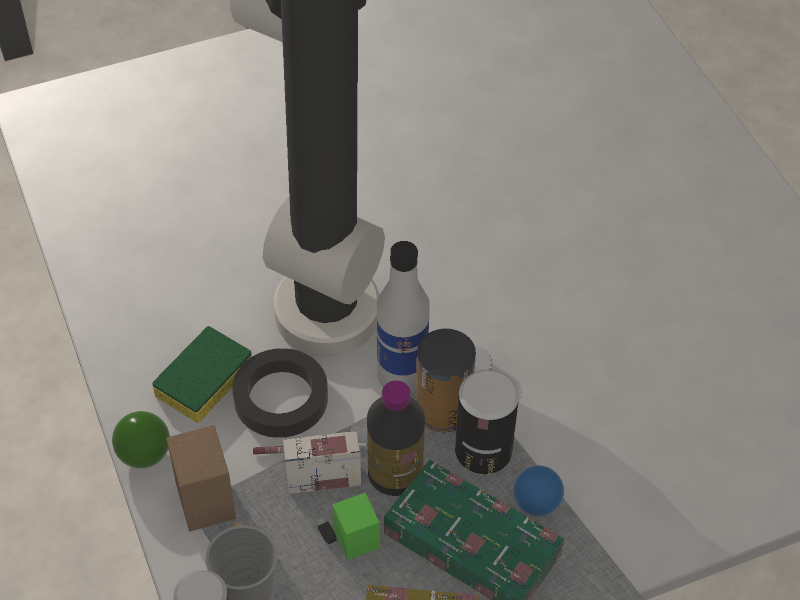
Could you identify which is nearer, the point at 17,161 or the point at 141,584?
the point at 17,161

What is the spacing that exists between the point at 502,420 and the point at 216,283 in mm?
457

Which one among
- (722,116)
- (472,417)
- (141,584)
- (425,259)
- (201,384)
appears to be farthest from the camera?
(141,584)

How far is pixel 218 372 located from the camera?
1774mm

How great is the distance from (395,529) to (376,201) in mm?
510

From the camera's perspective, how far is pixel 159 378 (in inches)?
69.61

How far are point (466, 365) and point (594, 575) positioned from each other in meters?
0.27

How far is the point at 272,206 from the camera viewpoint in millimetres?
1975

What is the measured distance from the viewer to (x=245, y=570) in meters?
1.61

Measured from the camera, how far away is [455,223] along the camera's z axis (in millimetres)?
1960

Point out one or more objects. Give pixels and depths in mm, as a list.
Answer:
- block (356, 526): 1613 mm
- cup (244, 562): 1601 mm

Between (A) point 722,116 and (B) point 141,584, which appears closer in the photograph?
(A) point 722,116

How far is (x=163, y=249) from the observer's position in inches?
75.92

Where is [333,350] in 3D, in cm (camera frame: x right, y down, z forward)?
(-8.0, 6.1, 181.2)

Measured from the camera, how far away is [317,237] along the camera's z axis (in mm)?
1692

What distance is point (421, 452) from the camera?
1.66m

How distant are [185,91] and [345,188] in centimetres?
54.9

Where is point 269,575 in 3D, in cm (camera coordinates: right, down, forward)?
(-13.3, 28.0, 152.3)
